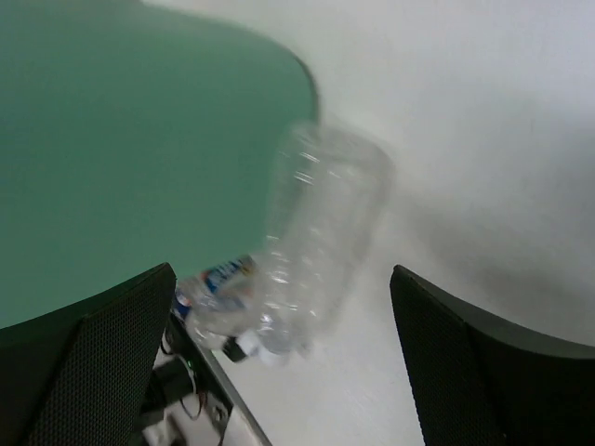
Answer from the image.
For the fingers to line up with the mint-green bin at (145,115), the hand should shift 7.3 centimetres to the left.
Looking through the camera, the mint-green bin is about 18.7 centimetres away.
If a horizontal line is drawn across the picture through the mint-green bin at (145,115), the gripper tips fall below it.
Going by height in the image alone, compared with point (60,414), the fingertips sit higher.
